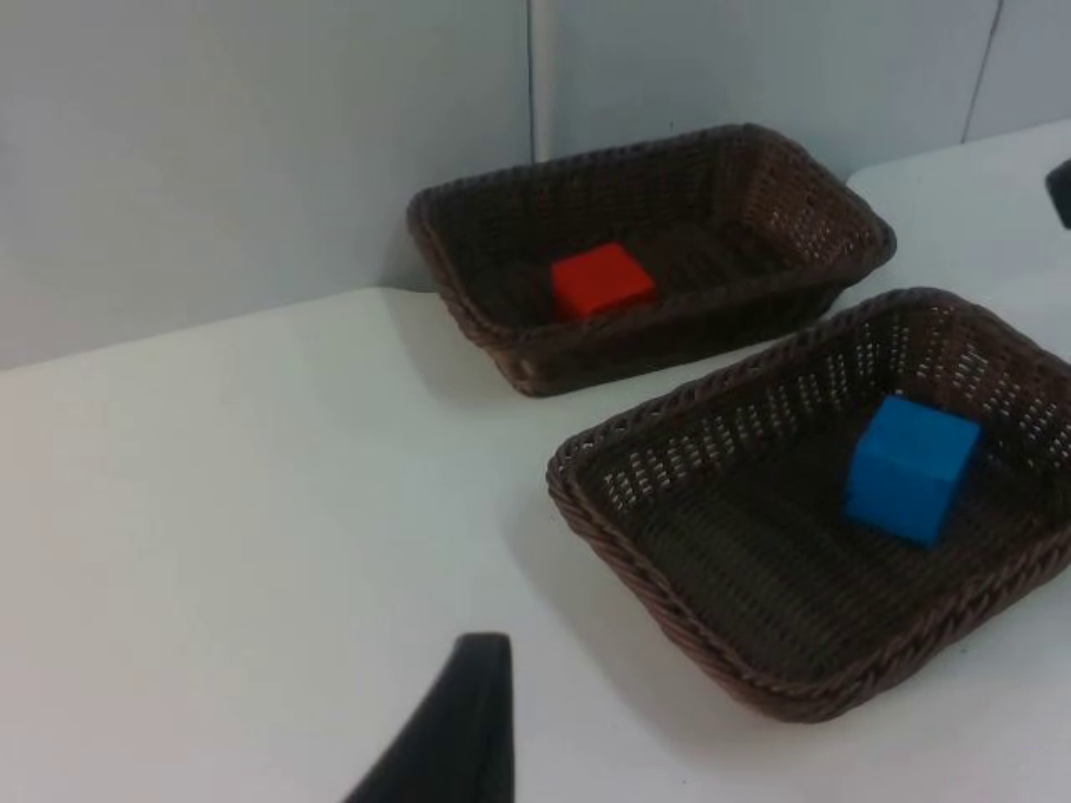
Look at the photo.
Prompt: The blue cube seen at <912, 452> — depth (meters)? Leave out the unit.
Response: 0.523

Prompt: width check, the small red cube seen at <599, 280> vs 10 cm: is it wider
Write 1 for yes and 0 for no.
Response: 0

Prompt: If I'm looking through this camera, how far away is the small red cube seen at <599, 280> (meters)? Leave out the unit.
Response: 0.642

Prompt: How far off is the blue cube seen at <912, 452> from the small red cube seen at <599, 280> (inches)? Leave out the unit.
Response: 8.6

